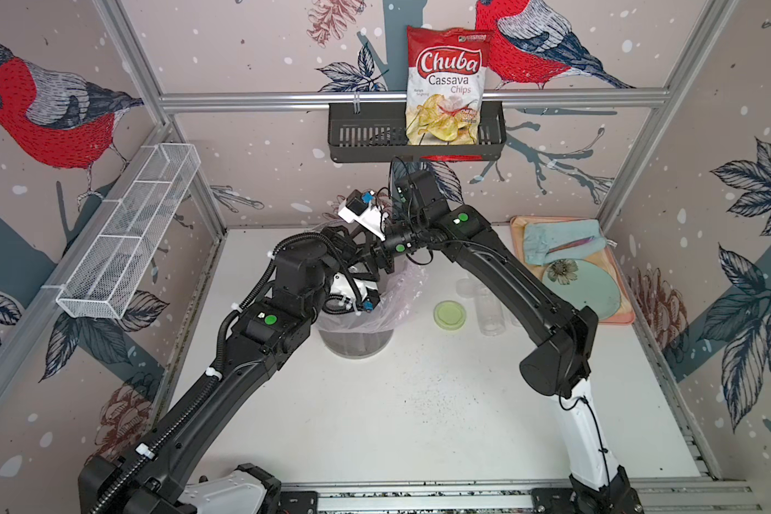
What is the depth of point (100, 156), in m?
0.80
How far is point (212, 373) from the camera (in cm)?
46.0
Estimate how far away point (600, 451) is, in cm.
62.7
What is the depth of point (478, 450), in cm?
83.1
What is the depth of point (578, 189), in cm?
120.5
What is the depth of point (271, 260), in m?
0.55
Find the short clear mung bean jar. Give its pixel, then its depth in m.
(491, 310), 1.012 m
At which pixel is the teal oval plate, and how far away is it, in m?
(584, 282), 1.086 m
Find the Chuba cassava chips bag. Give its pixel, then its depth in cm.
(447, 69), 85.7 cm
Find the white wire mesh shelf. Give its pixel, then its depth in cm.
(118, 252), 76.2 cm
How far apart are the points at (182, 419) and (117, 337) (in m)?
0.52
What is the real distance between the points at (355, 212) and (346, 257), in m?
0.08
